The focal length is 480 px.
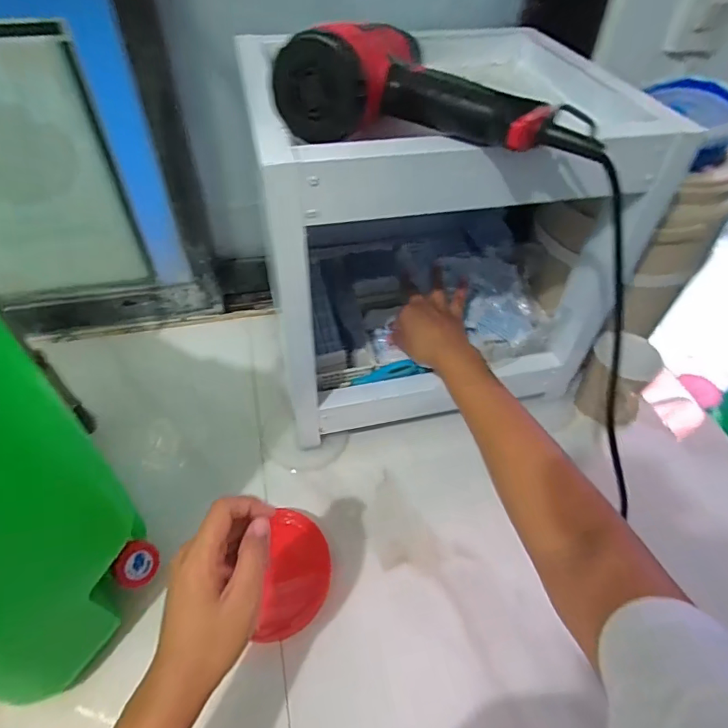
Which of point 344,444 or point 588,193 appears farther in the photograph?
point 344,444

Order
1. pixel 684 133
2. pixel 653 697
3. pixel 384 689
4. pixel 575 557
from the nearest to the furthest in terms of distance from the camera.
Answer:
1. pixel 653 697
2. pixel 575 557
3. pixel 684 133
4. pixel 384 689

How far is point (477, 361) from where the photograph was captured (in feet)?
1.506

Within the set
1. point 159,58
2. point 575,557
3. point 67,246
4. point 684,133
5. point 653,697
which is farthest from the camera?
point 67,246

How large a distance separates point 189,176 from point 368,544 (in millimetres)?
496

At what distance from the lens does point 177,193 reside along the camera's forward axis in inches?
23.58

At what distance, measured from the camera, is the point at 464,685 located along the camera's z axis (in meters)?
0.430

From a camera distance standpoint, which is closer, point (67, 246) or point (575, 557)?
point (575, 557)

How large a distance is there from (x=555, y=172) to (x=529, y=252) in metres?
0.255

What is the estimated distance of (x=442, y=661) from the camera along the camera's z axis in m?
0.447

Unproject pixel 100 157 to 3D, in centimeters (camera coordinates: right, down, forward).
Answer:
(-31.4, -24.7, 56.9)

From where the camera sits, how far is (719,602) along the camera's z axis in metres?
0.546

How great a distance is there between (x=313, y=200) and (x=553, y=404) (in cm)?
43.0

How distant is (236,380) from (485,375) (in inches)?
14.21

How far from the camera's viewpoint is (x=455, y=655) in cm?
44.7

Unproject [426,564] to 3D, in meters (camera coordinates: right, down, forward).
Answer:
(0.066, 0.211, 0.501)

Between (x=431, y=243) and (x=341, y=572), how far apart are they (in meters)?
0.454

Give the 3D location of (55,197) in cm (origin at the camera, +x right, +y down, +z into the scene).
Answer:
(-37.5, -20.3, 58.1)

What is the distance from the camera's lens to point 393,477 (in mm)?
565

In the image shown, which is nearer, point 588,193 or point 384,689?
point 588,193

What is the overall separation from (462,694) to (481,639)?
4.8 centimetres

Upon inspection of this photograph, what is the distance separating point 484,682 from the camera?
42.6cm

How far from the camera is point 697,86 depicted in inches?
21.12
